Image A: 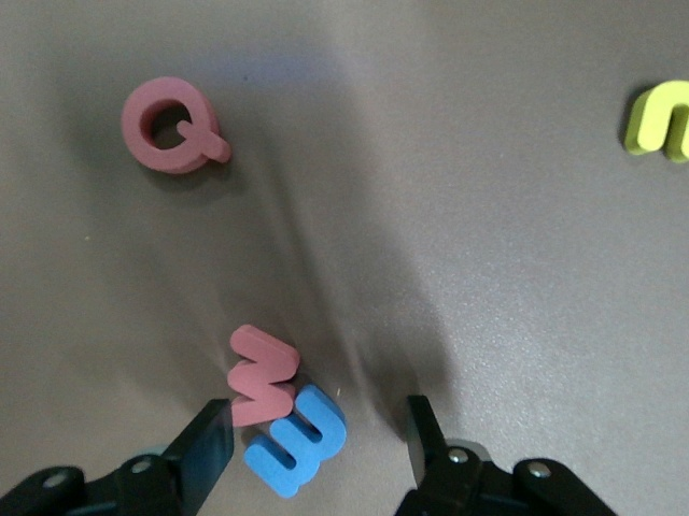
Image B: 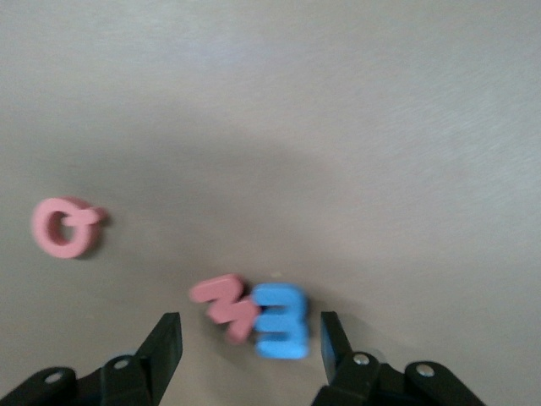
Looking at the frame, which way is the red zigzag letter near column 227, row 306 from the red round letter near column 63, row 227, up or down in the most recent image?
down

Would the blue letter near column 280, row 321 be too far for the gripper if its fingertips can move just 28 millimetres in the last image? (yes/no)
No

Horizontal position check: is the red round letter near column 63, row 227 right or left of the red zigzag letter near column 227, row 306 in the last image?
left

